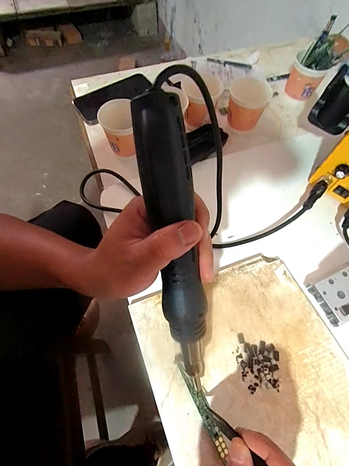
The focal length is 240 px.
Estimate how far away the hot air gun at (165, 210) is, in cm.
19.2
